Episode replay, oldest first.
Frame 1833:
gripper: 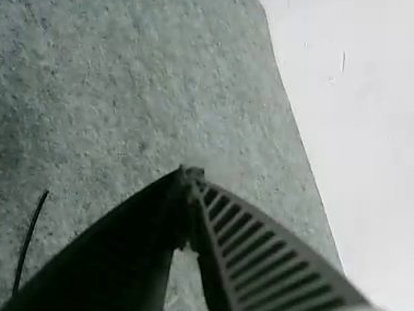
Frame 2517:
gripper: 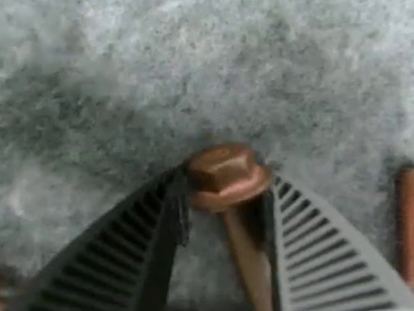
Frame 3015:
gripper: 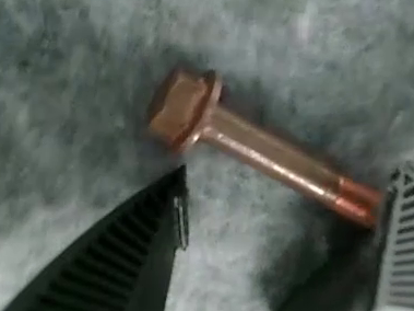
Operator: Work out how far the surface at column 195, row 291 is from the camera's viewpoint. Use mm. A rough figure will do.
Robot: 128
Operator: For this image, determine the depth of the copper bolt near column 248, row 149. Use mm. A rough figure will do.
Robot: 113
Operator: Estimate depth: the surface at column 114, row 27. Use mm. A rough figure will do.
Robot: 111
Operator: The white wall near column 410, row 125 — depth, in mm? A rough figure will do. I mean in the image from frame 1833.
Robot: 495
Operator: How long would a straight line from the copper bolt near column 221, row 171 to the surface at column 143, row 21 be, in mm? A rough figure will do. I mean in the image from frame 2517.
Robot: 36
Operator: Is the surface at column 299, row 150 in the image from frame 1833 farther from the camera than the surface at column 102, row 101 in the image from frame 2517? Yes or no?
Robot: Yes.
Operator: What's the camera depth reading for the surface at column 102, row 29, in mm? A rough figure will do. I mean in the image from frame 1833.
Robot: 313
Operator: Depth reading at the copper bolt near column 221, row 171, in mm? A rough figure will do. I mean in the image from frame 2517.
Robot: 103
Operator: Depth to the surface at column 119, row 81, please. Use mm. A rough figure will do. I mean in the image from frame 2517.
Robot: 105
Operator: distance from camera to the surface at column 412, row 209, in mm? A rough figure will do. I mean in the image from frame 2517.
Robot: 116
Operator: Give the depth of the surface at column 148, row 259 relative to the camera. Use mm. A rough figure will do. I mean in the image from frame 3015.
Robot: 99
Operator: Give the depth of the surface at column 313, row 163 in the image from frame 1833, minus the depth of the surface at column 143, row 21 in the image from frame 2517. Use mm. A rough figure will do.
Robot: 437
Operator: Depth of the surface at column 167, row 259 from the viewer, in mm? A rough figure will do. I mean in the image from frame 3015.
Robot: 112
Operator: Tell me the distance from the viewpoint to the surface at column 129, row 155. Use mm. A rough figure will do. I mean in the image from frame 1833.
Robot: 288
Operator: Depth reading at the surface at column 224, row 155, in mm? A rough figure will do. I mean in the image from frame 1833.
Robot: 386
